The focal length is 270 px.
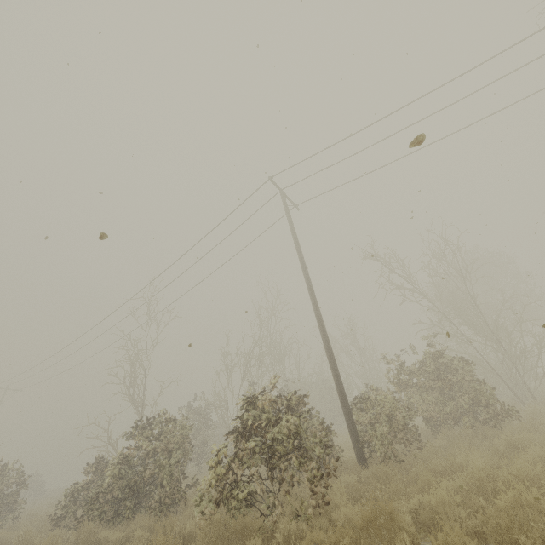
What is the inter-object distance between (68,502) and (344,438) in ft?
45.4

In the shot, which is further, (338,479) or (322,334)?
(322,334)

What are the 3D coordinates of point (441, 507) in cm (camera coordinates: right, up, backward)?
(275, -382, -443)

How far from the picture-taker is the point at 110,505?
917 centimetres

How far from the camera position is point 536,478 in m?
4.54

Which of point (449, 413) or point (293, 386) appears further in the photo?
point (293, 386)

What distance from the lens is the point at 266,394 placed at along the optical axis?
284 inches

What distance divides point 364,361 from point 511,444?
1906 centimetres

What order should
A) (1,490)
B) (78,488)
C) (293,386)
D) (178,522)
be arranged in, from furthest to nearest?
(293,386) > (1,490) > (78,488) > (178,522)

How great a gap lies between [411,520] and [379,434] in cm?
349

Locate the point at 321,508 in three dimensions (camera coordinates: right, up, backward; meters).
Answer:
(0.96, -4.64, -5.35)

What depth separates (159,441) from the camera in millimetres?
10320

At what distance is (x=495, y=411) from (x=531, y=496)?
7553mm

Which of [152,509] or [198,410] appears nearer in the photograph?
[152,509]

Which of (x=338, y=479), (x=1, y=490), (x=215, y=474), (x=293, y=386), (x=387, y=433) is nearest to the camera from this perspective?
(x=215, y=474)

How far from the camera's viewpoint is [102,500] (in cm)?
886

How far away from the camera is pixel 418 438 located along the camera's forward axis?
9039mm

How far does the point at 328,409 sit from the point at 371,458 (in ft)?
57.4

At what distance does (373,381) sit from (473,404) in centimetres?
1506

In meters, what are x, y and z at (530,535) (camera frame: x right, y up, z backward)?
(2.93, -2.99, -3.10)

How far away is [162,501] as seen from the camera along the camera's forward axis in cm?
877

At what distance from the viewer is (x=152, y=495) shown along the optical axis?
31.3ft

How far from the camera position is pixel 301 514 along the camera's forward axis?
5.93m
